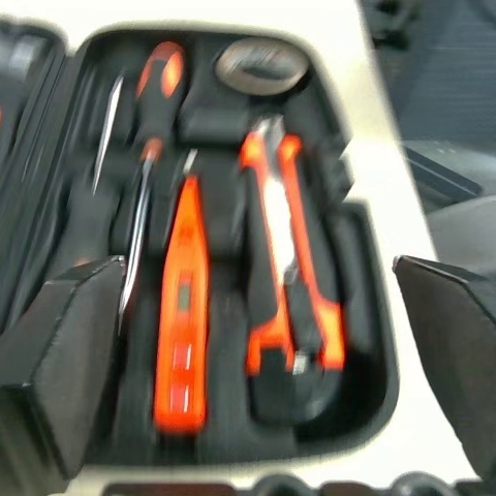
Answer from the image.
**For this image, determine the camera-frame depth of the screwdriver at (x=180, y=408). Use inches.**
5.0 inches

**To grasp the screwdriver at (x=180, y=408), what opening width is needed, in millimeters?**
17 millimeters

